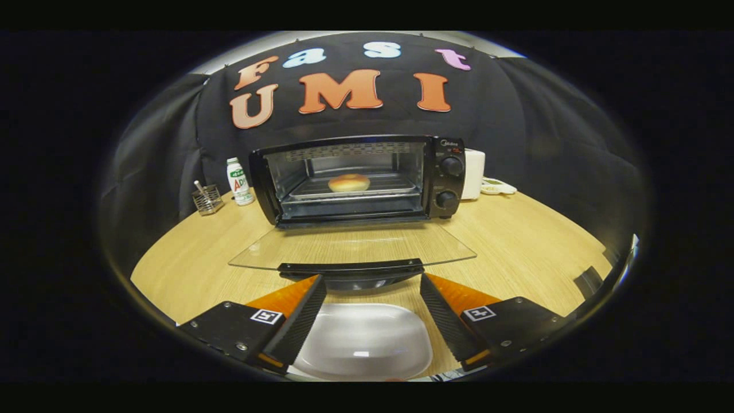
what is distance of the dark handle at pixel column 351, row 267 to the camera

The dark handle at pixel column 351, row 267 sits about 6.8 in away.

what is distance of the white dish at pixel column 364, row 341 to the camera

The white dish at pixel column 364, row 341 sits about 5.4 in away.

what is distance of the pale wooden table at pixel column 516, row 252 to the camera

The pale wooden table at pixel column 516, row 252 sits about 9.3 in away.

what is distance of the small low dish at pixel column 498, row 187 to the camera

The small low dish at pixel column 498, row 187 sits about 19.5 in away.

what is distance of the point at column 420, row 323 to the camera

The point at column 420, row 323 sits about 6.0 in away.

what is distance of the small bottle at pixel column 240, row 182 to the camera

The small bottle at pixel column 240, row 182 sits about 19.7 in away.

